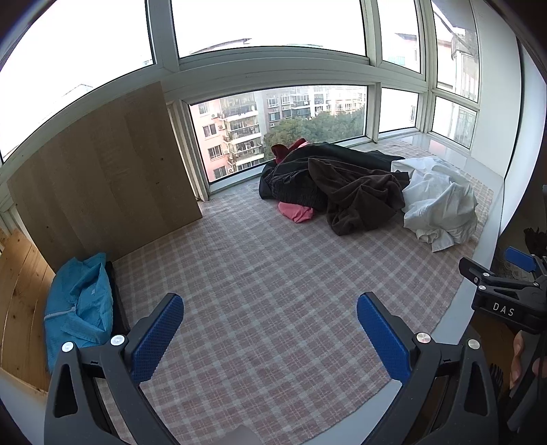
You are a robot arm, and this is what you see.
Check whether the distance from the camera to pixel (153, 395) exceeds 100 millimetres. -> yes
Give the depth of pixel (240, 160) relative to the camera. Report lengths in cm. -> 71.3
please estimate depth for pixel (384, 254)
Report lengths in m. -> 0.426
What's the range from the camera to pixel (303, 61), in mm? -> 516
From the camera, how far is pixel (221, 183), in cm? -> 70.1
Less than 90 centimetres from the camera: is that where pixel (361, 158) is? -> yes
